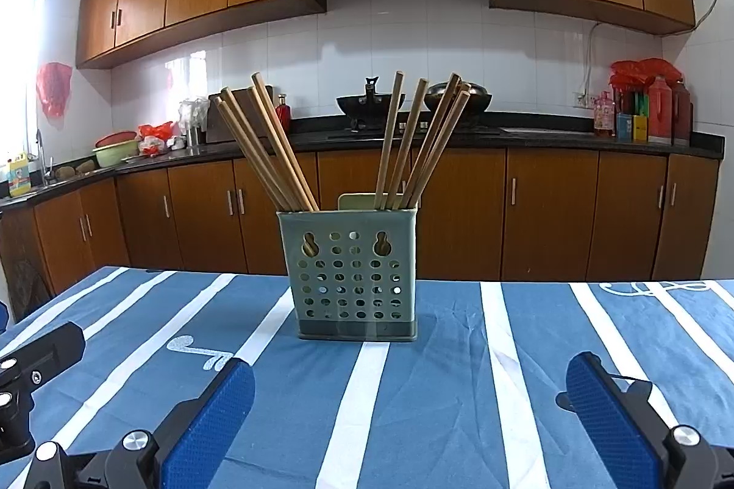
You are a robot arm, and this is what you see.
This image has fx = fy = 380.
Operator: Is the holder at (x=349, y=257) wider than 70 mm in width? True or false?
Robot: True
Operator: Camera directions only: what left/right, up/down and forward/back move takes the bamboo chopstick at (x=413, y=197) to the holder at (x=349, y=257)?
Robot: 61 mm to the left; 55 mm down; 26 mm forward
